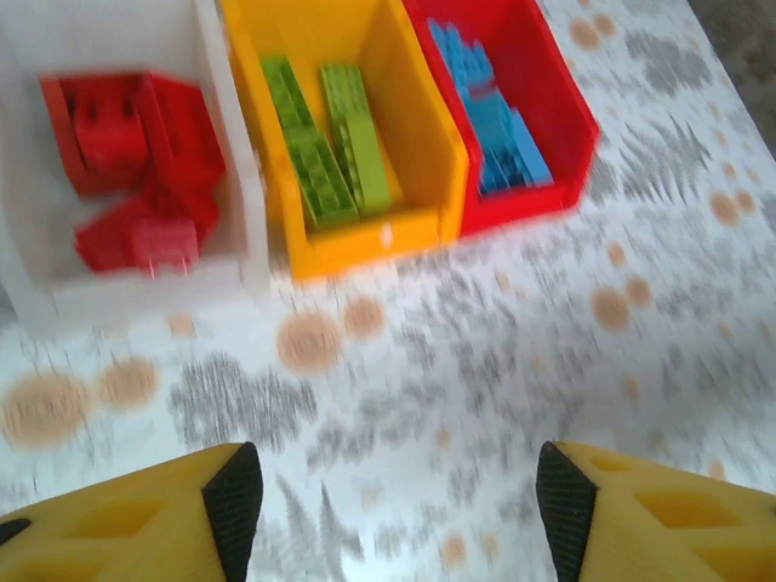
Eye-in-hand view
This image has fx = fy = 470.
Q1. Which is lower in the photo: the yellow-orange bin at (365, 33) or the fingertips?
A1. the fingertips

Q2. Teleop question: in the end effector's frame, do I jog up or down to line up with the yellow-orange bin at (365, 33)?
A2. up

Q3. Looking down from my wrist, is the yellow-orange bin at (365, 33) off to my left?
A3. yes

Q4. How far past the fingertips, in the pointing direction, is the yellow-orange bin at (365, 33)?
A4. around 0.323 m

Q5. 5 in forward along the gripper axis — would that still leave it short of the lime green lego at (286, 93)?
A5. yes

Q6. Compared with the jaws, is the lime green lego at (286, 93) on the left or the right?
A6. left

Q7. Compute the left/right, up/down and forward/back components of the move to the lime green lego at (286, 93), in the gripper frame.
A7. left by 0.076 m, then up by 0.053 m, then forward by 0.284 m

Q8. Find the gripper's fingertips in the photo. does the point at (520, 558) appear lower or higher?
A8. lower

